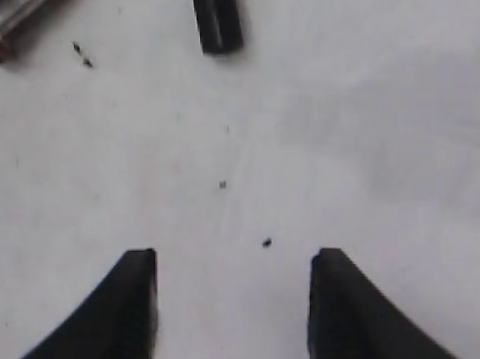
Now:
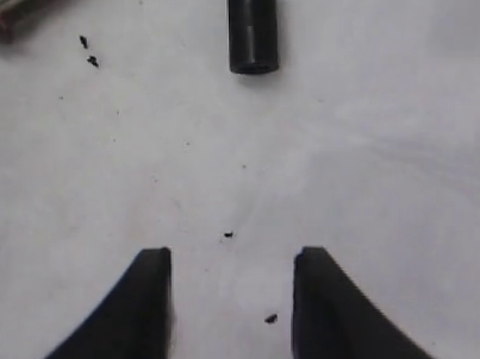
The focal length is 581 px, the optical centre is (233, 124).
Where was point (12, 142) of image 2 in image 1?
[32, 141]
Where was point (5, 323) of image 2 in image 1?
[52, 289]
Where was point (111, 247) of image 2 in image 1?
[128, 215]
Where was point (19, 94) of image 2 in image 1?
[30, 100]
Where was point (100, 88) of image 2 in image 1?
[97, 85]
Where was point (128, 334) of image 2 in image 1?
on the gripper
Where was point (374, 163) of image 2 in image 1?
[334, 113]
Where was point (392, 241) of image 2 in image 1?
[357, 175]
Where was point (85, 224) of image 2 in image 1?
[103, 199]
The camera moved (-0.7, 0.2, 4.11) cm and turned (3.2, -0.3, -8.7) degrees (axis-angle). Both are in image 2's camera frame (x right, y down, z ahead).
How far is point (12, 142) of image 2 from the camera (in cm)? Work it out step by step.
Same point in image 1: (32, 141)
Lens distortion: small
Corrected for the turn = (32, 141) rotated by (-3.2, 0.3, 8.7) degrees = (32, 143)
Shift in x = 32 − 12 = 20 px
Pixels from centre = 32 − 233 = -201 px
Depth = (focal length × move right − pixels from centre × move ahead) ÷ shift = (581 × (-0.7) − (-201) × 4.11) ÷ 20 = (-406.7 − (-826.11)) ÷ 20 = 419.41 ÷ 20 = 21.0 cm
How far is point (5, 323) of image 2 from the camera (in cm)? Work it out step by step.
Same point in image 1: (52, 289)
Lens distortion: small
Corrected for the turn = (52, 289) rotated by (-3.2, 0.3, 8.7) degrees = (27, 294)
Shift in y = 294 − 323 = -29 px
Pixels from centre = 294 − 124 = 170 px
Depth = (focal length × move down − pixels from centre × move ahead) ÷ shift = (581 × 0.2 − 170 × 4.11) ÷ (-29) = (116.2 − 698.7) ÷ (-29) = -582.5 ÷ (-29) = 20.1 cm
